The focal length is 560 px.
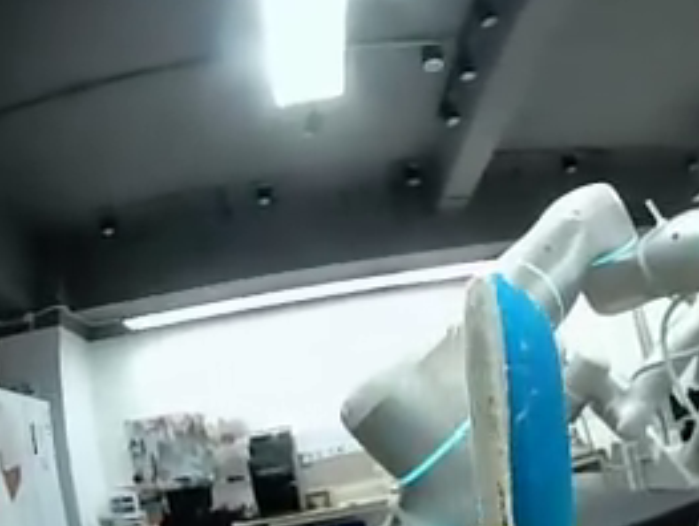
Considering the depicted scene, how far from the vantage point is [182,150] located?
3.991 metres

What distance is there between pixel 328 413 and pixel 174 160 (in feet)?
8.004

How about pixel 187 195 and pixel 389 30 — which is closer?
pixel 389 30

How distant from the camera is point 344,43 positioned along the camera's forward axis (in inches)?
79.51

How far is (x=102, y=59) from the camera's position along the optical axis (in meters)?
3.006

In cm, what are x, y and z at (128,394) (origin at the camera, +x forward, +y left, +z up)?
(492.4, 214.7, -111.1)

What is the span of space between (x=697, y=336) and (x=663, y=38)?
3.096 meters

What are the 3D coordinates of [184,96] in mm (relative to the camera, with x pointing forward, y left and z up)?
(3485, 1136, 1072)

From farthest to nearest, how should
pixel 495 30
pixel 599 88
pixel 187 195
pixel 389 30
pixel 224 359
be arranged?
pixel 224 359 > pixel 187 195 > pixel 599 88 > pixel 389 30 > pixel 495 30

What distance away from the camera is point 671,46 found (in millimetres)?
3399

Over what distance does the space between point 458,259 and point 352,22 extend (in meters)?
2.449

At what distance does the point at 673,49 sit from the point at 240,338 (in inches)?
169.94

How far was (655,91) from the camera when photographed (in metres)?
3.928

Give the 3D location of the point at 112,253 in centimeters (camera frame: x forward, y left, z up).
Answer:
(477.9, 217.2, 14.0)

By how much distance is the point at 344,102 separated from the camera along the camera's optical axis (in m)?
3.778

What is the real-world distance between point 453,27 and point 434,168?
5.044 ft

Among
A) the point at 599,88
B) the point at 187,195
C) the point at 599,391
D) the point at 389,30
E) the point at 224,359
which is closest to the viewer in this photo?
the point at 599,391

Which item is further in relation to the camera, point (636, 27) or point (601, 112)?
point (601, 112)

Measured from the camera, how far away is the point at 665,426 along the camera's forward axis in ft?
5.509

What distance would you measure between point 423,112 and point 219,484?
135.88 inches

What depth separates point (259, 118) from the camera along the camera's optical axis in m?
3.823

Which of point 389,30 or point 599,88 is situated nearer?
point 389,30

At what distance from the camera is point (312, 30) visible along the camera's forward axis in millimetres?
1930
